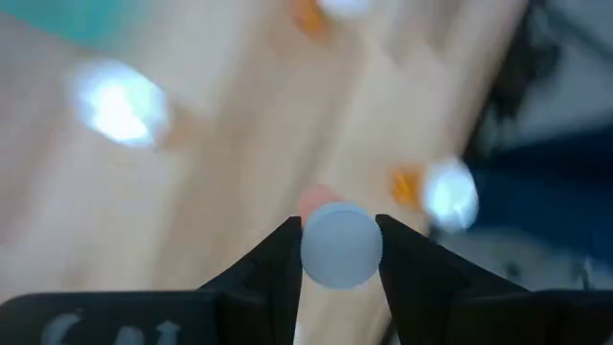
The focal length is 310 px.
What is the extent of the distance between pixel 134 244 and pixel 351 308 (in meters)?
0.208

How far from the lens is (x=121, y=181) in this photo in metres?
0.252

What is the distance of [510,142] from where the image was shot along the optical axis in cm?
30.7

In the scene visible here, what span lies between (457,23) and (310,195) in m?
0.228

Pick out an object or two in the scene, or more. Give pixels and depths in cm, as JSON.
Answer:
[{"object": "white-capped bottle", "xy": [341, 243], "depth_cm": 9.1}]

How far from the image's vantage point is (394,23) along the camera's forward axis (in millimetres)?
295

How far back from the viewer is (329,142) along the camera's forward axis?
0.289m

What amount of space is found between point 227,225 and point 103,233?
0.324 feet

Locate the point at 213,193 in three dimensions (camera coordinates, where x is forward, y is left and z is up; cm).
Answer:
(26.9, 8.3, -1.5)

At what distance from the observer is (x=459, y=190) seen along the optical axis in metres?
0.247

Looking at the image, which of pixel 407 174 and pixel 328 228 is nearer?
pixel 328 228

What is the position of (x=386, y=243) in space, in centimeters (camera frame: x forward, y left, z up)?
(9.0, -2.2, -2.0)

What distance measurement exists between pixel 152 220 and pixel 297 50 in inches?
7.62

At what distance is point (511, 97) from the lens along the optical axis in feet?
0.954

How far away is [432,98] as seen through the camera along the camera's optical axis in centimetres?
31.0

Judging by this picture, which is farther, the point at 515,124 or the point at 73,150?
the point at 515,124

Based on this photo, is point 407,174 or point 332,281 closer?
point 332,281

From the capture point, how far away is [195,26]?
25.6cm
